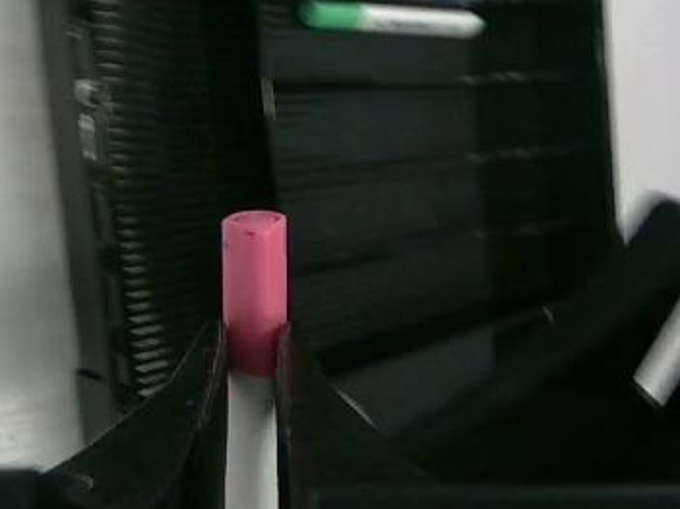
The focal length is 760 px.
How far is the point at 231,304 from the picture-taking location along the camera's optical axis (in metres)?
0.14

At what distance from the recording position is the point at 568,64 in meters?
0.46

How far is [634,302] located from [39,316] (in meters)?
0.20

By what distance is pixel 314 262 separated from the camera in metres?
0.36

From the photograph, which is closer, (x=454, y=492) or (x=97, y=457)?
(x=454, y=492)

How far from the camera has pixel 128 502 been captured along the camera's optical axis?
67mm

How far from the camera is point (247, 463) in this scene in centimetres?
14.7

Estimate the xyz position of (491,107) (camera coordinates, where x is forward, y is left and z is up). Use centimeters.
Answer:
(44.5, -8.7, 8.6)

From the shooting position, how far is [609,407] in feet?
0.67

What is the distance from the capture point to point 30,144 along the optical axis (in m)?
0.27

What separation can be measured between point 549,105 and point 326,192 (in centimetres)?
17.9

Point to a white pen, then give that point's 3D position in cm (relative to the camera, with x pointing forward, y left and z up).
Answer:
(254,287), at (14.0, 1.6, -0.6)

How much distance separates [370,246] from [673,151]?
352mm

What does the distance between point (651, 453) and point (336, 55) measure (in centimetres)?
23.7

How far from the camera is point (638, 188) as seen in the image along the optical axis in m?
0.58

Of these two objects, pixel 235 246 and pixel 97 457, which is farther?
pixel 235 246

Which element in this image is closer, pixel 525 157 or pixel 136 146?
pixel 136 146

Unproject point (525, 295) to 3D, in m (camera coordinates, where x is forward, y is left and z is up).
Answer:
(0.469, -0.113, -0.025)
